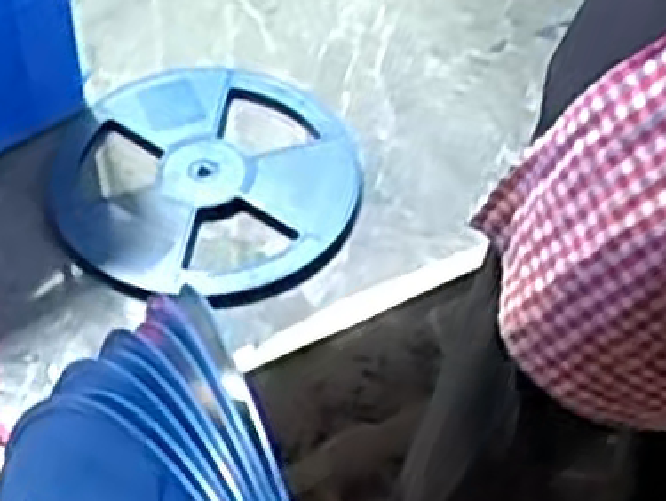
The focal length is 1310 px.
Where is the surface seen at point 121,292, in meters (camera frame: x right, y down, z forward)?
(-0.205, 0.041, 1.261)

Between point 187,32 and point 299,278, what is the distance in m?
0.38

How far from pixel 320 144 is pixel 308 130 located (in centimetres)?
2.1

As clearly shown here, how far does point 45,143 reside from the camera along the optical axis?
4.395ft

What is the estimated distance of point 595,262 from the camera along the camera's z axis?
3.031ft

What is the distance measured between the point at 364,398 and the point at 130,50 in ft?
1.77

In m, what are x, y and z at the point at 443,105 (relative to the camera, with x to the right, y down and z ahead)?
(0.116, -0.153, 1.396)

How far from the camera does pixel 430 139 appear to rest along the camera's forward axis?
1.37 metres

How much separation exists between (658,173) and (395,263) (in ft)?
1.48

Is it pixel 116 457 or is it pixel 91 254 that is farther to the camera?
pixel 91 254

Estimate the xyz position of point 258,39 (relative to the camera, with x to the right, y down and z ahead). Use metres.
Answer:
(-0.084, -0.235, 1.475)

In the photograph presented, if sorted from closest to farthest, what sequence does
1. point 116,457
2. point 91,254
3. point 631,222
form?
1. point 116,457
2. point 631,222
3. point 91,254

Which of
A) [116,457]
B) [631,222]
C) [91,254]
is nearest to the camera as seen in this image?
[116,457]

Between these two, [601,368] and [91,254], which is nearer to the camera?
[601,368]

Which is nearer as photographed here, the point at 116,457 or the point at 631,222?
the point at 116,457

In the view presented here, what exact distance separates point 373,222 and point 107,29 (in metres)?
0.41

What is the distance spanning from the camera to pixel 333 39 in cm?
144.6

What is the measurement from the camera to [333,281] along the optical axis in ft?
4.13

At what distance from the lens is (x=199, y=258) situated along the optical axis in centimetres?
127.6

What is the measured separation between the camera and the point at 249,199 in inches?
51.75

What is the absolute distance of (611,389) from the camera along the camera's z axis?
3.254 feet

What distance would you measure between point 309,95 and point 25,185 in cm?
31.6

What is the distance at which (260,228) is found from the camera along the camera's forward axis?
1290 mm
